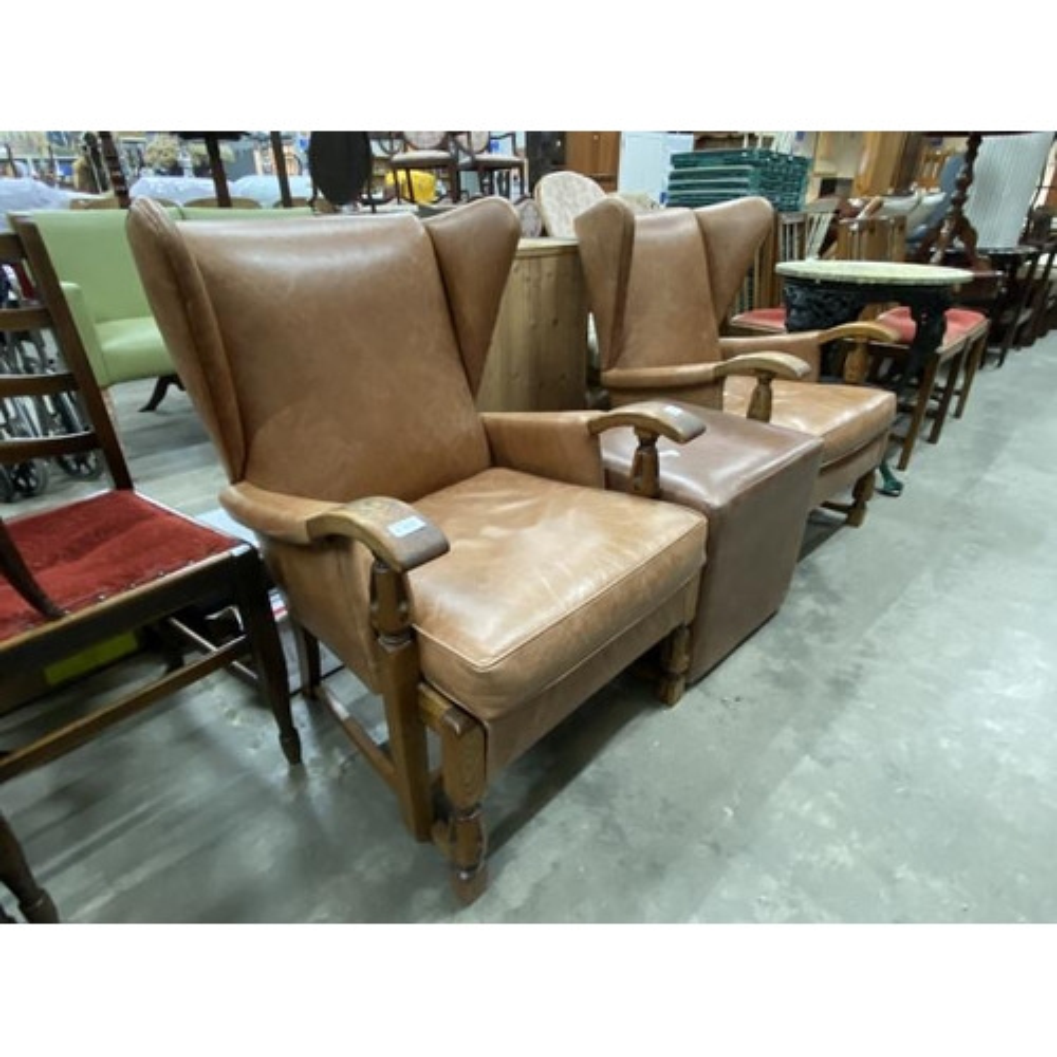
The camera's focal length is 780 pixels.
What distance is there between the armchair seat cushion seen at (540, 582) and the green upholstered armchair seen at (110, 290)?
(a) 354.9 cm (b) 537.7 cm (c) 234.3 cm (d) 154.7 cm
c
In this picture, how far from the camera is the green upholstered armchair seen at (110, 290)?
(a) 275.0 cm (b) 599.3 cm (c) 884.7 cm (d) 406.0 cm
a
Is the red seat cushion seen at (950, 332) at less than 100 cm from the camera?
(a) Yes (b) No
b
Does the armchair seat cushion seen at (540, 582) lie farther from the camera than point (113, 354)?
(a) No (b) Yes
a
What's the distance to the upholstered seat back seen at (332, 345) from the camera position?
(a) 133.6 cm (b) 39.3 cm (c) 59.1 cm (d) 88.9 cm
a
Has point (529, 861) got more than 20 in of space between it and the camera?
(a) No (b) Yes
b
